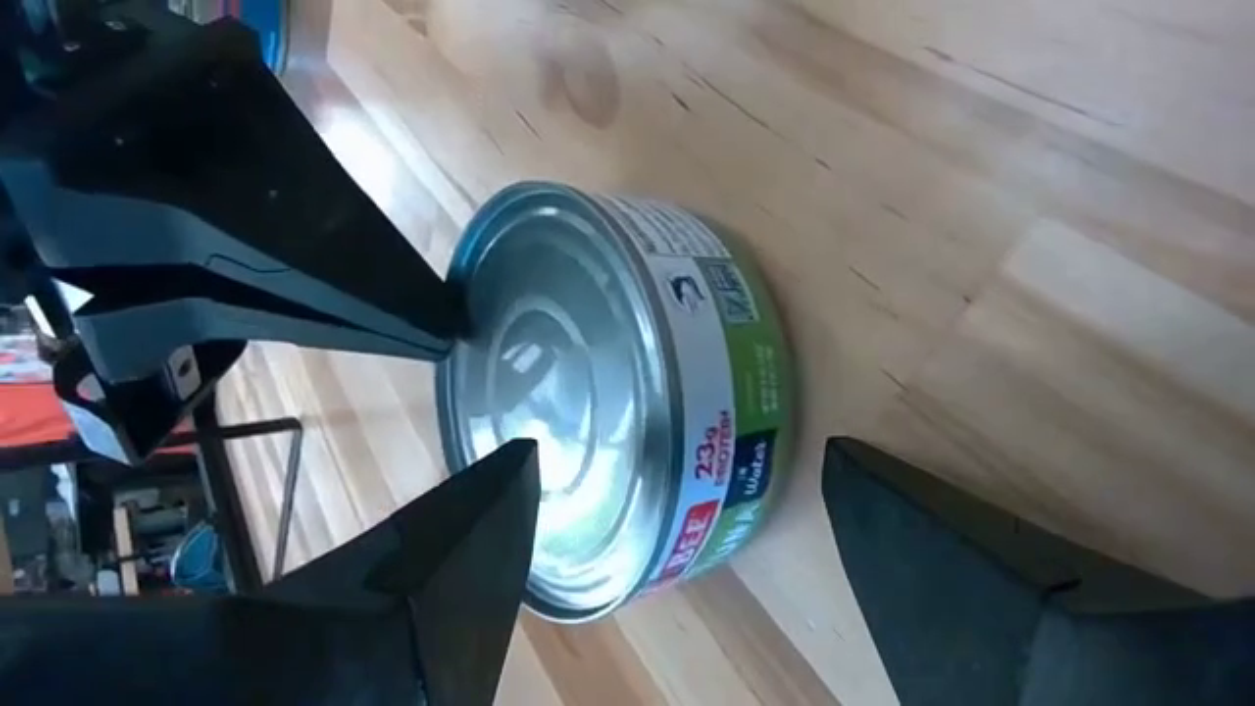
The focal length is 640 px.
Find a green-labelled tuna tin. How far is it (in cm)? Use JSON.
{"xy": [616, 363], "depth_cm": 10.6}
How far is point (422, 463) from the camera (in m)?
0.251
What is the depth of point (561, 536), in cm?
12.0
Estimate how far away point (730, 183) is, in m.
0.127
